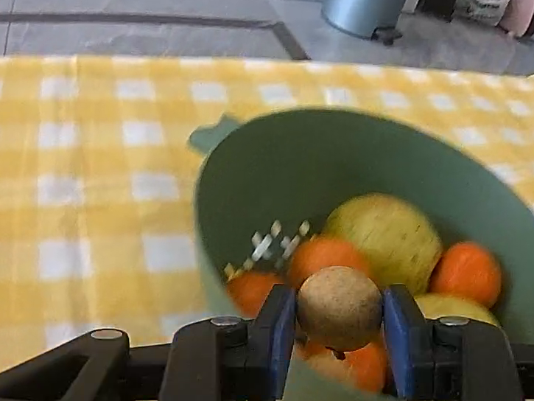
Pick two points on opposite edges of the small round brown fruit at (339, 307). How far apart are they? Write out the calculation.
True span ≈ 2.4 cm
Endpoints: (339, 266), (339, 351)
Span in the image = 351 - 266 = 85 px
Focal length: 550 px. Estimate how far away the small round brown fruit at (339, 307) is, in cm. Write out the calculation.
Depth = focal length * true span / span in the image = 550 * 2.4 / 85 = 15.5 cm
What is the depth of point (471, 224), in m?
0.336
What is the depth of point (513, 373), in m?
0.084
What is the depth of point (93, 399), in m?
0.070
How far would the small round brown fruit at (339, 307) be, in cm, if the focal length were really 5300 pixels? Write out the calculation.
Depth = focal length * true span / span in the image = 5300 * 2.4 / 85 = 149.6 cm
